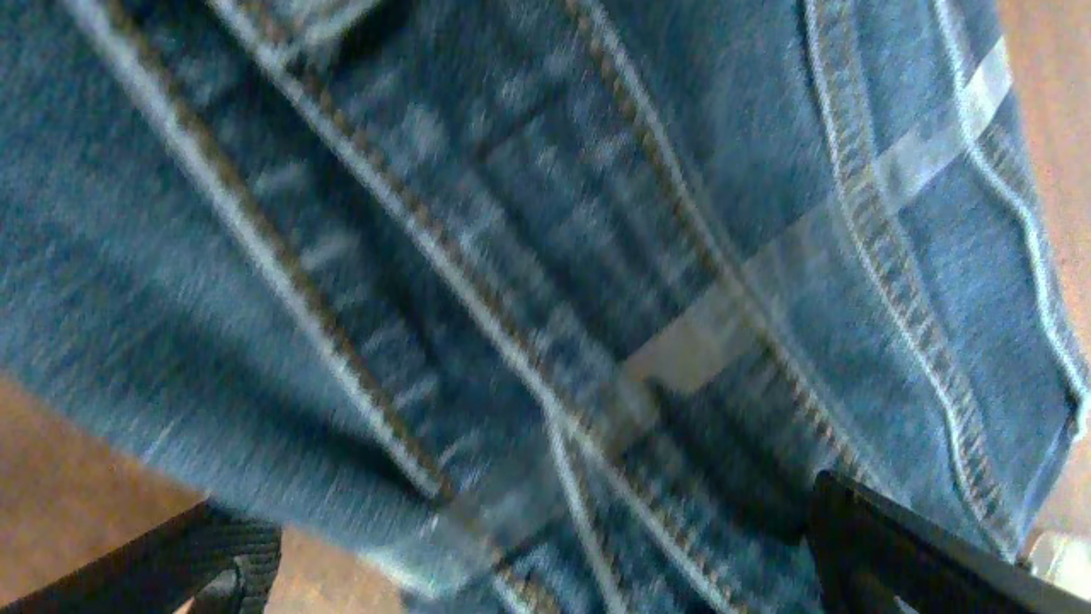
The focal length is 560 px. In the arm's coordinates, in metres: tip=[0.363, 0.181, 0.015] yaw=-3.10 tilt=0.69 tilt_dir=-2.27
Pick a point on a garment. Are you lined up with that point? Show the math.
Garment: pixel (490, 273)
Going straight down, the gripper lands at: (540, 504)
Offset right in the picture ≈ -0.013 m
Offset up in the picture ≈ 0.039 m
Picture right, in the arm's axes = (cos(yaw), sin(yaw)) = (cos(-3.10), sin(-3.10)) = (-0.999, -0.042)
Picture up, in the arm's axes = (-sin(yaw), cos(yaw)) = (0.042, -0.999)
Move = offset right · picture right + offset up · picture up = -0.013 · (-0.999, -0.042) + 0.039 · (0.042, -0.999) = (0.015, -0.038) m
New position = tip + move = (0.363, 0.181) + (0.015, -0.038) = (0.378, 0.143) m
Length of the move = √(0.015² + (-0.038)²) = 0.041 m
Lined up (within 0.02 m)? 0.041 ≥ 0.02, so no
